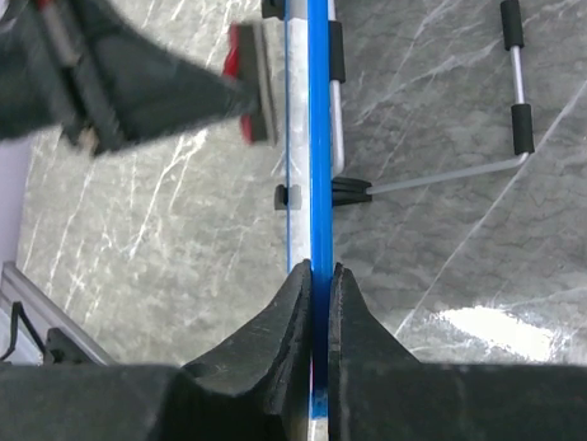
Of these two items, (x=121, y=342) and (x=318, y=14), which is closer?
(x=318, y=14)

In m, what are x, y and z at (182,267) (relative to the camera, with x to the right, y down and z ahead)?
(-0.102, 0.044, 0.478)

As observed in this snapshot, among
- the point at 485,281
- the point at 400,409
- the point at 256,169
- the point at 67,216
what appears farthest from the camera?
the point at 67,216

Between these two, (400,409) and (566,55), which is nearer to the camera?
(400,409)

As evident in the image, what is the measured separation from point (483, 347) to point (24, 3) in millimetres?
296

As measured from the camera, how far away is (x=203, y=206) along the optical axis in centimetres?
45.5

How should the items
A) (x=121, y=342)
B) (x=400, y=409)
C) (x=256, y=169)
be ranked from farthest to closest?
(x=121, y=342)
(x=256, y=169)
(x=400, y=409)

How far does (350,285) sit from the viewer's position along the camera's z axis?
0.124 metres

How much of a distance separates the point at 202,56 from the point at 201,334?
250 millimetres

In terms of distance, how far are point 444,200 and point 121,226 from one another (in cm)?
38.2

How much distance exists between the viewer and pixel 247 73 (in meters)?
0.290

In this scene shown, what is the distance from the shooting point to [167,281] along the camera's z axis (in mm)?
495

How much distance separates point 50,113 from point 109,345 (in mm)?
360

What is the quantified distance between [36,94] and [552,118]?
0.886 feet

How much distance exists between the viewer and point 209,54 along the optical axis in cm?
45.3

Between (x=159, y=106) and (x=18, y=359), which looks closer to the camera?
(x=159, y=106)

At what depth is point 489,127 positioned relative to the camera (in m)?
0.273

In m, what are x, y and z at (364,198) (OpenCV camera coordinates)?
(0.047, -0.014, 0.330)

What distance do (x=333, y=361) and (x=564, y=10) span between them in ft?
0.821

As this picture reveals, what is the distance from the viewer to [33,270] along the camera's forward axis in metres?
0.721

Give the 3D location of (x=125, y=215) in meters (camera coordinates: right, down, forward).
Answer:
(-0.178, -0.006, 0.551)

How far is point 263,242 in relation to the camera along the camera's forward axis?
401 mm

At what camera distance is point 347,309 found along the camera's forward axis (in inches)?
4.15
